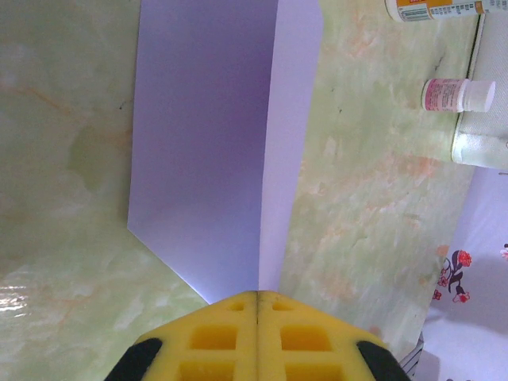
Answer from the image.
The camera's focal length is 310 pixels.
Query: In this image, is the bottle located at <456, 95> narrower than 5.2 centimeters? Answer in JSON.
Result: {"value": true}
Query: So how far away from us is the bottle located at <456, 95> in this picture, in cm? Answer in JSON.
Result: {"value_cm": 26.9}
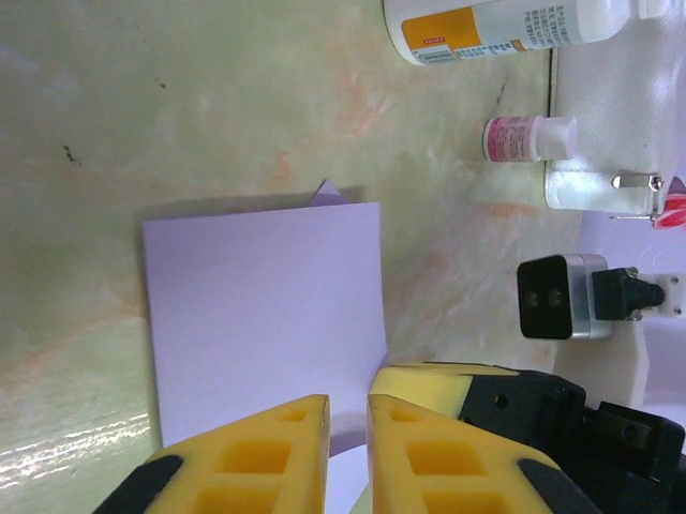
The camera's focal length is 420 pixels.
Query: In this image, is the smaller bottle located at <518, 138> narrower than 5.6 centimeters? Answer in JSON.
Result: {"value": true}
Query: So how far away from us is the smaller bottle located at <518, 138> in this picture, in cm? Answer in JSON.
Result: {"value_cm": 26.1}
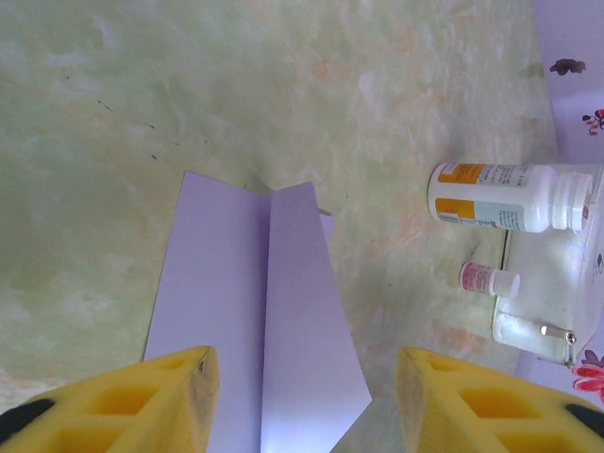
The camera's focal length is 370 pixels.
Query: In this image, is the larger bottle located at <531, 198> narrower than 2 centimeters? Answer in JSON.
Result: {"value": false}
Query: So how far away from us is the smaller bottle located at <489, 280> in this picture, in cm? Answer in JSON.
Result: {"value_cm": 36.7}
